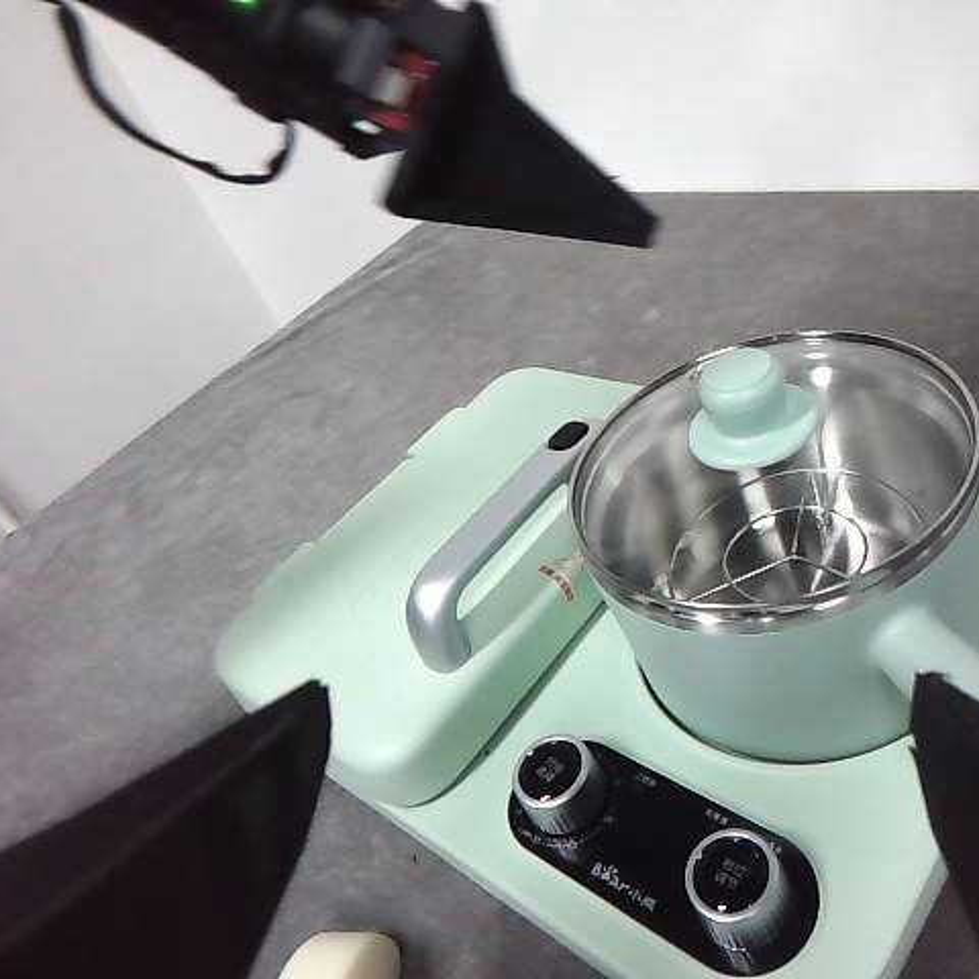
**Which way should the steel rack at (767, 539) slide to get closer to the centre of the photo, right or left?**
Left

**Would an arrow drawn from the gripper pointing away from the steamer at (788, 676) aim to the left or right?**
Left

